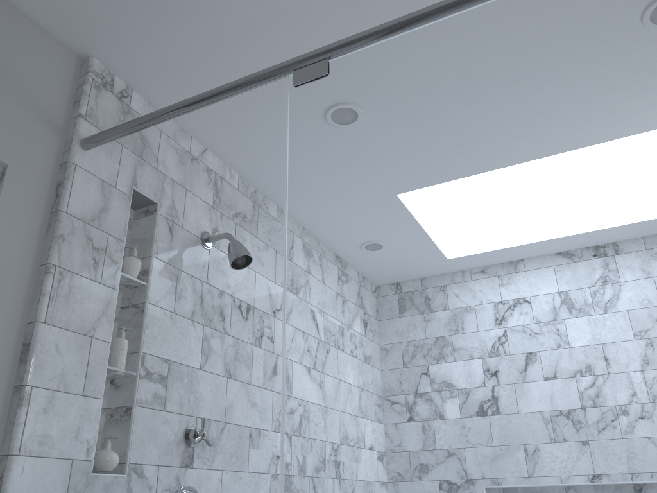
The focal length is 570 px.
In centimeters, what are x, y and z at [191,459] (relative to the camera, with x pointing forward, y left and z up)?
(416, 100, -156)

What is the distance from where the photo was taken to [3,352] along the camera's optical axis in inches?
55.3

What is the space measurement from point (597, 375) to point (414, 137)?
2723mm

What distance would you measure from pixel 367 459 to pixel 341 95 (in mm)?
3434

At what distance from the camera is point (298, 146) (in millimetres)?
5794

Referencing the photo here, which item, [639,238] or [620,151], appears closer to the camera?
[620,151]

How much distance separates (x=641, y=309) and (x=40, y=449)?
5.07 metres

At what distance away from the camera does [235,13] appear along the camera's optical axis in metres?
1.69

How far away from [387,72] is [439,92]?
534 millimetres

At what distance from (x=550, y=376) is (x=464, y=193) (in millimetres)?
3202

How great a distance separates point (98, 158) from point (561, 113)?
14.5 ft

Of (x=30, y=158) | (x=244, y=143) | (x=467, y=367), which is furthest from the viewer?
(x=244, y=143)

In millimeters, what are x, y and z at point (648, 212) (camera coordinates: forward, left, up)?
(5407, -3039, 320)

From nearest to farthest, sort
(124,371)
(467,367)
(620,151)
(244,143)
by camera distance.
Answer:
1. (620,151)
2. (124,371)
3. (467,367)
4. (244,143)

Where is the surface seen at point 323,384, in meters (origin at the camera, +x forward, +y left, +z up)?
(5.16, 0.04, -1.25)

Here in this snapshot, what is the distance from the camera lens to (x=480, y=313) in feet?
18.9

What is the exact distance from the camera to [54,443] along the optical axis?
4058 millimetres

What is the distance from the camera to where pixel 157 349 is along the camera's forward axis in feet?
15.3

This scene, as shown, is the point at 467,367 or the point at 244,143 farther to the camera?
the point at 244,143

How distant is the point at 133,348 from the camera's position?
4.68 m

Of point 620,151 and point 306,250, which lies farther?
point 306,250

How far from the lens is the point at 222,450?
4288mm

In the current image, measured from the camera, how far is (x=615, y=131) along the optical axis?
506 cm
